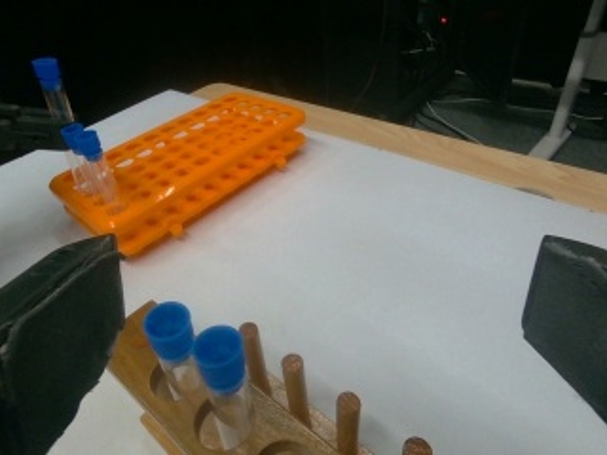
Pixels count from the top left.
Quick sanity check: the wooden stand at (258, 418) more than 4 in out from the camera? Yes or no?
yes
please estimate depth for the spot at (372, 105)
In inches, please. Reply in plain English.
In camera coordinates, the spot at (372, 105) has a depth of 66.9 in.
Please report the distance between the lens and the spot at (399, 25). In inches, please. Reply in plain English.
The camera sees the spot at (399, 25) at a depth of 62.3 in.
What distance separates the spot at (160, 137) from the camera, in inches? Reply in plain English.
The picture puts the spot at (160, 137) at a depth of 16.9 in.
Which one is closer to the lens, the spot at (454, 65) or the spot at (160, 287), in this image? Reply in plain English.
The spot at (454, 65) and the spot at (160, 287) differ in depth, and the closer of them is the spot at (160, 287).
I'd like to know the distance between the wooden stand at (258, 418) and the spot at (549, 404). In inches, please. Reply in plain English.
Measured in 3D, the distance from the wooden stand at (258, 418) to the spot at (549, 404) is 6.8 in.
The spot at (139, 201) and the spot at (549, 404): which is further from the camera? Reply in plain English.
Comparing the spot at (139, 201) with the spot at (549, 404), the object at greater depth is the spot at (139, 201).
